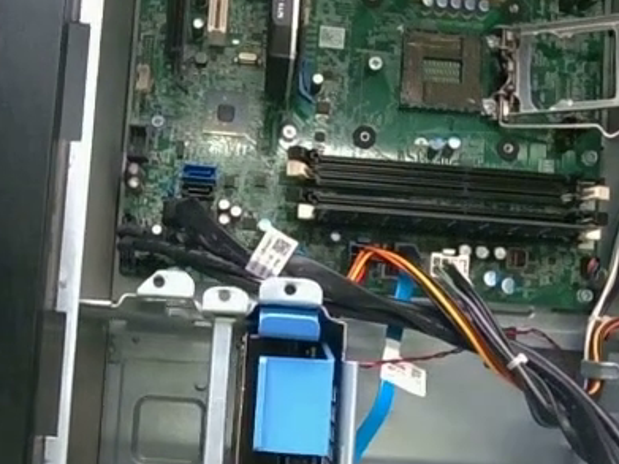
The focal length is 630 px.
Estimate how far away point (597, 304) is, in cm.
31.0
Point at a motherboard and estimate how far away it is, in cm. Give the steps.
Pixel: (325, 67)
Edges: (131, 99), (596, 117)
Size in the image = sqrt((596 - 131)^2 + (117 - 99)^2) = 465 px
Real size: about 23.6 cm
Depth = focal length * real size / size in the image = 630 * 23.6 / 465 = 32.0 cm
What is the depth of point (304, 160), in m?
0.301
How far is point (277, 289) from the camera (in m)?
0.172
